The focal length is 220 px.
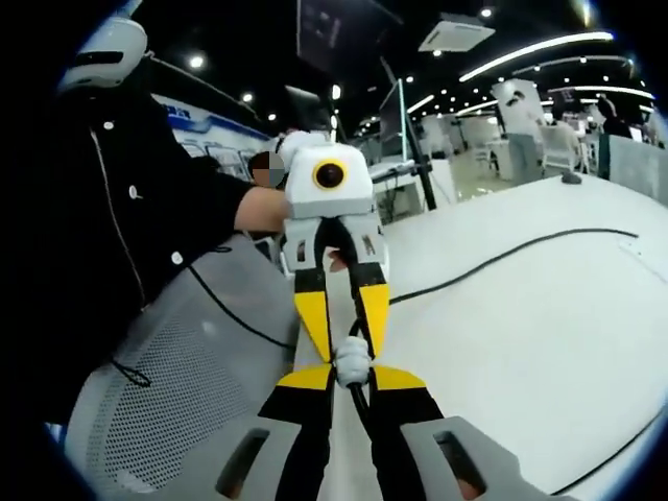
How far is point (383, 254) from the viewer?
174mm

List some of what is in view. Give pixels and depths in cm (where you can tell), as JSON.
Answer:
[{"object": "gland", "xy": [352, 361], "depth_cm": 10.8}, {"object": "mesh chair", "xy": [179, 396]}]

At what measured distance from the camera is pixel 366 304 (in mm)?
143

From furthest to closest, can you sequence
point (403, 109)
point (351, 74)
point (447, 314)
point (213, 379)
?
point (351, 74), point (403, 109), point (447, 314), point (213, 379)

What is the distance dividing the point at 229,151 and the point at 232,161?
17.8cm

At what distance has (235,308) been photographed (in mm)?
255

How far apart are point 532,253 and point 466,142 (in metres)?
5.498

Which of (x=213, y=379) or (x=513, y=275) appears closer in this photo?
(x=213, y=379)

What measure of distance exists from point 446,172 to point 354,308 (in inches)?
72.57

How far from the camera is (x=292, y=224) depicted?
19.4 cm

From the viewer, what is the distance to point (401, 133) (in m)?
0.514

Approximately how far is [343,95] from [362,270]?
4.768m

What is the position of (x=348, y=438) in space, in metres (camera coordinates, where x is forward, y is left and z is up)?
(0.143, -0.005, -0.154)

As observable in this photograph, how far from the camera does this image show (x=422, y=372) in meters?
0.185

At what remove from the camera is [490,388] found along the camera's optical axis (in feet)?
0.449

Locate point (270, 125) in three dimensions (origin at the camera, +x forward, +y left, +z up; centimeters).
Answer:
(380.9, 148.5, 276.3)

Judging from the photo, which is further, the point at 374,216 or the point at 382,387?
the point at 374,216

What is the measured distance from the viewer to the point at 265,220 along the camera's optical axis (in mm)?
324
